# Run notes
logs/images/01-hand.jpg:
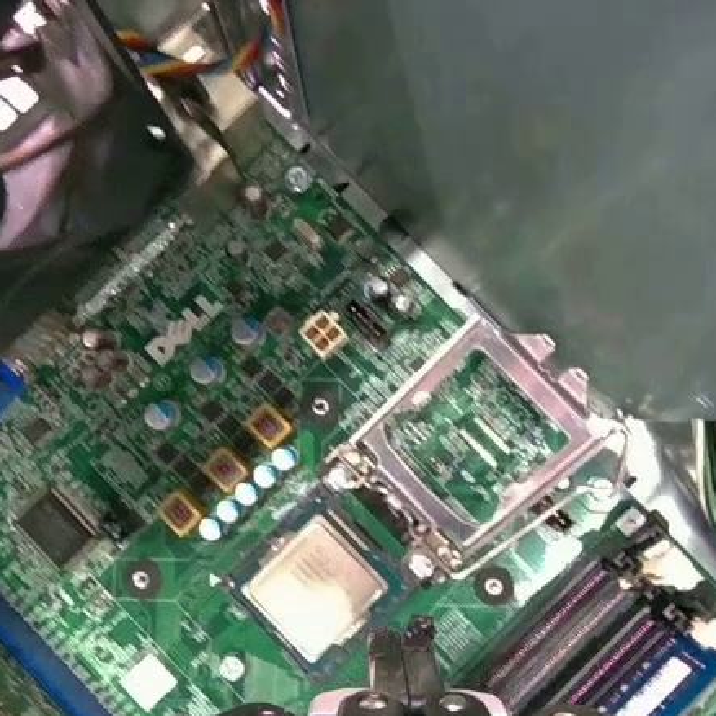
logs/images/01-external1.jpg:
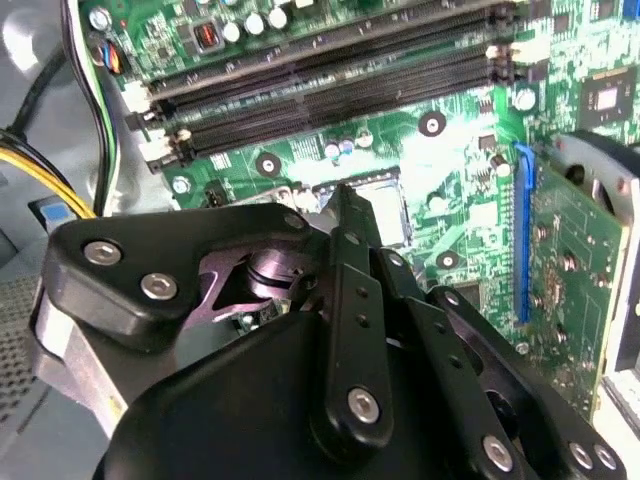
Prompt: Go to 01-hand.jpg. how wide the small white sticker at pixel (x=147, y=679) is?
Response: 1.4cm.

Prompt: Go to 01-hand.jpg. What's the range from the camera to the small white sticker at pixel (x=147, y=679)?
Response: 19.3cm.

